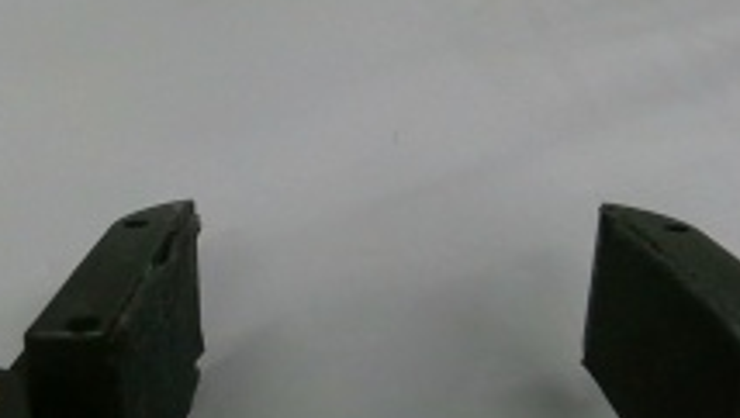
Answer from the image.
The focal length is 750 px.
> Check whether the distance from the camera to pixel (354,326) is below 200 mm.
Yep.
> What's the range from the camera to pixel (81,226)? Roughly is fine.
Around 126 mm.
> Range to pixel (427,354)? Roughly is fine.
Around 117 mm.
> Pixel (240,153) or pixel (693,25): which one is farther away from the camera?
Pixel (693,25).
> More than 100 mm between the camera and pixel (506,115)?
Yep.
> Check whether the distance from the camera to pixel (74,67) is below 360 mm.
Yep.
